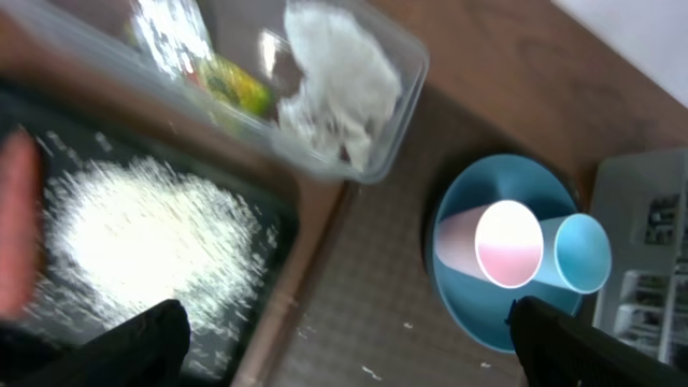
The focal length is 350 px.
Looking at this frame, how far are the fingertips from the pale pink cup at (474, 247)? (in cm) Just the number. Answer: 22.8
How far must the jaws travel forward to reach the level of the light-blue cup at (576, 258)? (in cm) Just the number. Answer: 22.3
how far sideways is the plate at (505, 176) from the tool tip
(in cm) Answer: right 18.0
Lateral offset, tool tip to the light-blue cup at (576, 258)? (in cm) Answer: right 23.9
How far must I push the gripper forward so the fingertips line up with the plate at (505, 176)? (in cm) Just the number. Answer: 29.3
